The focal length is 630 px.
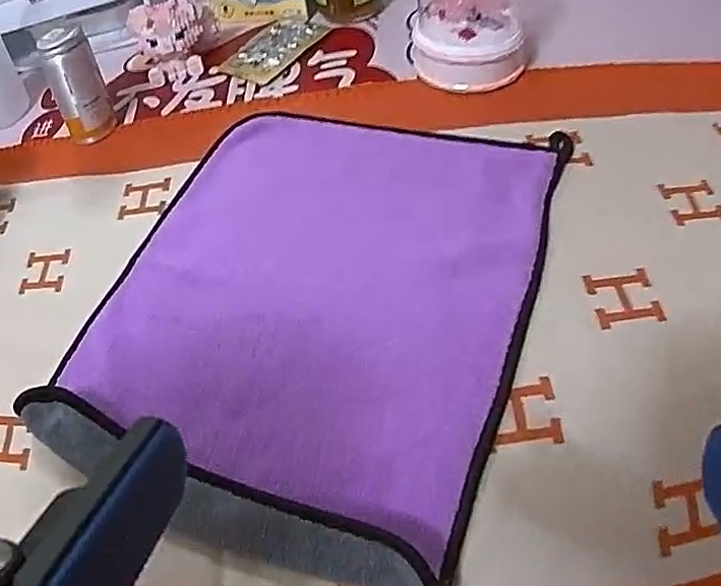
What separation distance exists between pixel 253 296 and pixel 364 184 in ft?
0.405

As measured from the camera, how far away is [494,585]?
0.969 ft

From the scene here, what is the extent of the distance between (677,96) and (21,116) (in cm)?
70.3

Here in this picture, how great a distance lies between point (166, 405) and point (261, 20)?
469 millimetres

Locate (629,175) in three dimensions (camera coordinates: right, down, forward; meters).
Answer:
(0.209, -0.090, 0.446)

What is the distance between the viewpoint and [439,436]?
34.7 cm

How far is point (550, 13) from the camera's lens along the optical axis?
1.968 ft

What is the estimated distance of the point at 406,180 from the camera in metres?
0.468

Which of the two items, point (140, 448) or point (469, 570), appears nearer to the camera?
point (140, 448)

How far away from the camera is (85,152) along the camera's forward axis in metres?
0.562

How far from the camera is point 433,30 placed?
0.511m

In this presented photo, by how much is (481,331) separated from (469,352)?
0.055ft

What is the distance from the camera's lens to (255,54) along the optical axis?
0.610 metres

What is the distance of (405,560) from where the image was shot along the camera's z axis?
283 mm

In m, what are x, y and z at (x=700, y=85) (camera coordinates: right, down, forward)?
(0.318, -0.194, 0.501)

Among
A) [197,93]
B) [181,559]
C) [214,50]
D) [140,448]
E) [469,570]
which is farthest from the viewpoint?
[214,50]

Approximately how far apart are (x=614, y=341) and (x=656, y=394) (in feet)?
0.147

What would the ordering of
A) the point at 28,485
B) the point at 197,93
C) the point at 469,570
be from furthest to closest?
the point at 197,93 > the point at 28,485 > the point at 469,570

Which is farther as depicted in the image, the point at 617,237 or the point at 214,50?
the point at 214,50

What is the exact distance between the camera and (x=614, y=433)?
1.089ft

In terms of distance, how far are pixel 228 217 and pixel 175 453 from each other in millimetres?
370

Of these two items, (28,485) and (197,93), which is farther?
(197,93)

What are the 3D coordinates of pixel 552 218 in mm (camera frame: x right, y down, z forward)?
(138, -53, 432)
